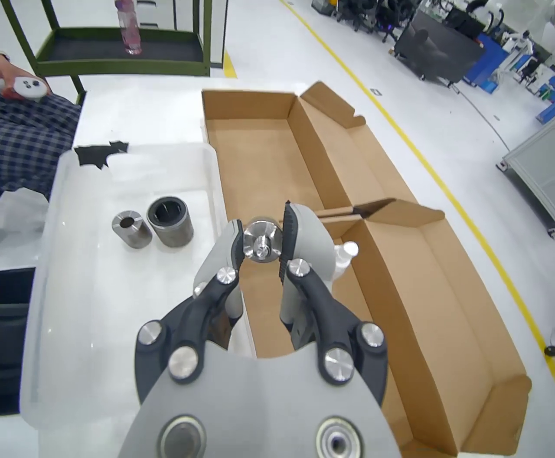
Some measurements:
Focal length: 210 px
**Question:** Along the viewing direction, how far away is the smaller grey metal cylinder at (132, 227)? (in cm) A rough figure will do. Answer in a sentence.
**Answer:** Along the camera's viewing axis, the smaller grey metal cylinder at (132, 227) is 28 cm out.

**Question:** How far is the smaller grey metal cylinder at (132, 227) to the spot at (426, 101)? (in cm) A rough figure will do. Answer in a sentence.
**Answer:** distance from the smaller grey metal cylinder at (132, 227) to the spot at (426, 101) is roughly 343 cm

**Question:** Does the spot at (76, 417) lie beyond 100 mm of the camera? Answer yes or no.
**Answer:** Yes

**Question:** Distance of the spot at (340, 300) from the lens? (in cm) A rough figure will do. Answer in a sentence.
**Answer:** Seen from the camera, the spot at (340, 300) lies at a depth of 33 cm.

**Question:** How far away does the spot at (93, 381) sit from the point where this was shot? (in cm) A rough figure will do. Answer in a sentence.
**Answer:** The spot at (93, 381) sits 23 cm from the camera.

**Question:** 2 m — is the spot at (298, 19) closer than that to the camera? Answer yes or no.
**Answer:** No

